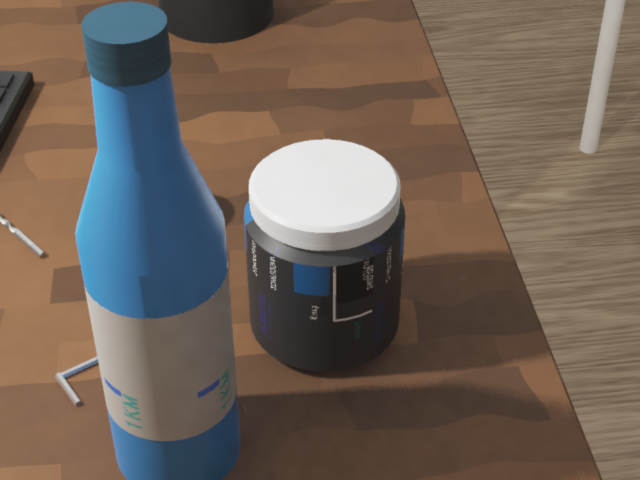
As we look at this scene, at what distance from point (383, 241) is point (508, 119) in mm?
1428

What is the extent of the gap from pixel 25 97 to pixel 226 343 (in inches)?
14.11

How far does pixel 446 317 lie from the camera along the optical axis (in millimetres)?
614

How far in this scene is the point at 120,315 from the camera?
1.477 ft

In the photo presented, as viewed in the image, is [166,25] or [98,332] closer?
[166,25]

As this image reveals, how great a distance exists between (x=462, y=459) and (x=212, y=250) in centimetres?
17.6

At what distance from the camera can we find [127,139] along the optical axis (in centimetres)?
41.1

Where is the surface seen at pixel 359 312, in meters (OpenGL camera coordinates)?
(0.019, -0.036, -0.553)

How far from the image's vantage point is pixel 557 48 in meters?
2.101

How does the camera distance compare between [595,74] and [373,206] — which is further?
[595,74]

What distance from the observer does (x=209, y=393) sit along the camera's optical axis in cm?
48.9

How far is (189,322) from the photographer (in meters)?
0.456

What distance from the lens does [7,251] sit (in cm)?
65.7

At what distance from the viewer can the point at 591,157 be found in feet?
6.027

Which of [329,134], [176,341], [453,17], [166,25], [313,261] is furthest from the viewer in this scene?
[453,17]

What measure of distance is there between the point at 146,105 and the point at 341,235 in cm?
14.6

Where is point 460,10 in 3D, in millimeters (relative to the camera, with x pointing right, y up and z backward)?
(276, 450, -2212)

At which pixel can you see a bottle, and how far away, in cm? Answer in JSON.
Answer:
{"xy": [154, 263], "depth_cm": 43.3}
